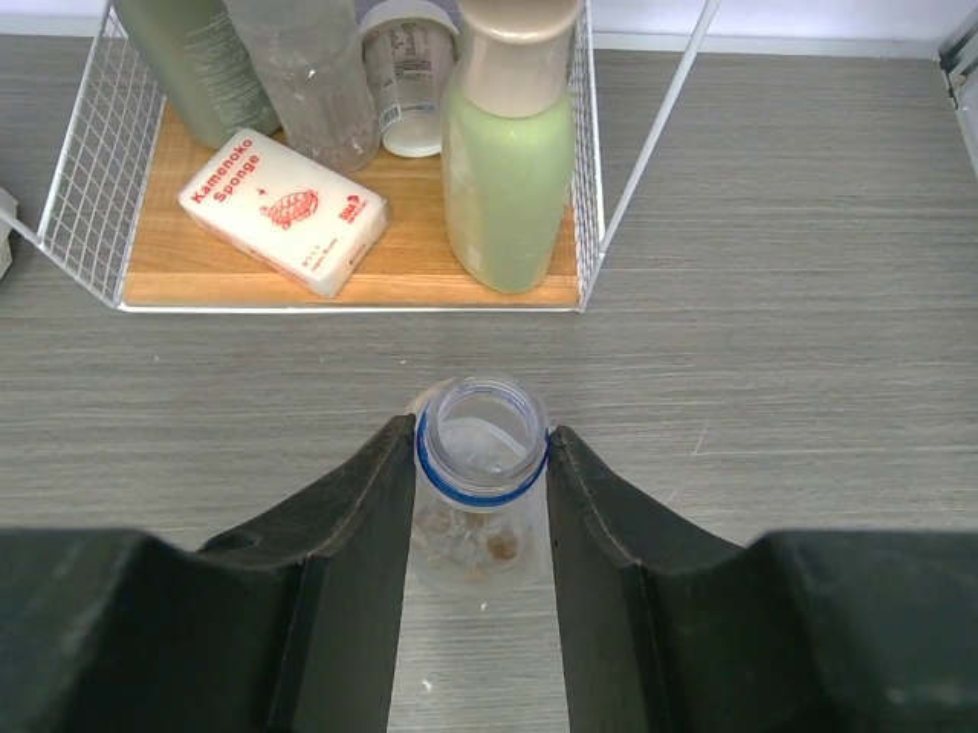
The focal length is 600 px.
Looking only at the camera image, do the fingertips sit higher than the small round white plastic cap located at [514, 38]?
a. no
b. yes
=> a
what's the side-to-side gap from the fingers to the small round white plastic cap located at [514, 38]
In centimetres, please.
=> right by 1.1 centimetres
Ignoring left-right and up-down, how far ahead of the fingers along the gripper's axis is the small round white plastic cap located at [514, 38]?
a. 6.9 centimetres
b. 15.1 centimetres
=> b
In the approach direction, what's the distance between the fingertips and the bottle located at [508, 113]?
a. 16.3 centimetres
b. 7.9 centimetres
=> a
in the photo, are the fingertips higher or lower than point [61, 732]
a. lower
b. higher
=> b
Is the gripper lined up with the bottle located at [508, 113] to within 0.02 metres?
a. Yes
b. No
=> a
